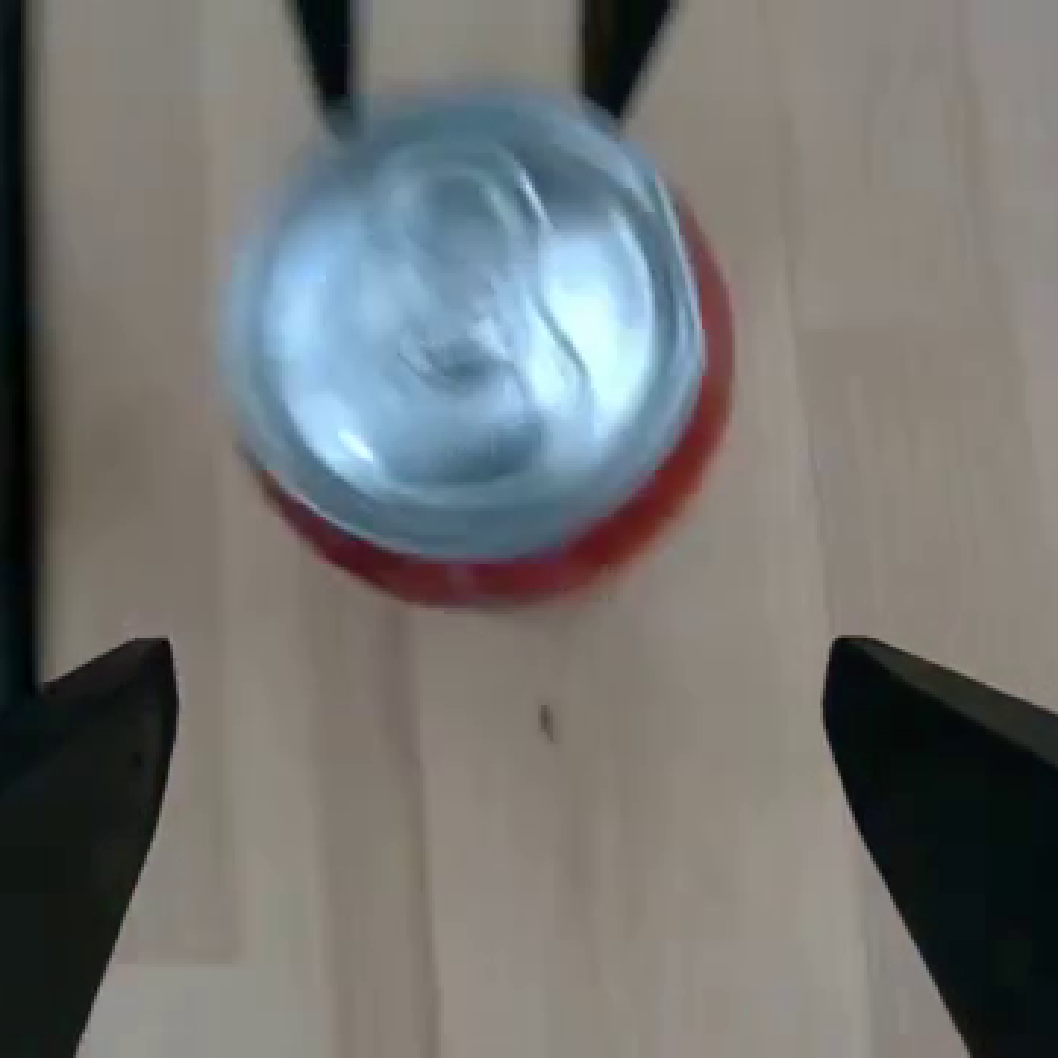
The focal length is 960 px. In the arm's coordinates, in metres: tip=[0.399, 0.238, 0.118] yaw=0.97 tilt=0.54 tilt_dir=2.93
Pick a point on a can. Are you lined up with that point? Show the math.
Can: pixel (474, 348)
Spot straight below the gripper: (576, 678)
Gap right in the picture ~ -0.002 m
Gap up in the picture ~ 0.037 m
Picture right, in the arm's axes = (cos(yaw), sin(yaw)) = (cos(0.97), sin(0.97)) = (0.565, 0.825)
Picture up, in the arm's axes = (-sin(yaw), cos(yaw)) = (-0.825, 0.565)
Move = gap right * picture right + gap up * picture up = -0.002 * (0.565, 0.825) + 0.037 * (-0.825, 0.565) = (-0.032, 0.019) m
Target = tip + move = (0.399, 0.238) + (-0.032, 0.019) = (0.367, 0.257) m
Length of the move = sqrt((-0.032)**2 + 0.019**2) = 0.037 m
Lined up (within 0.02 m)? 0.037 >= 0.02, so no
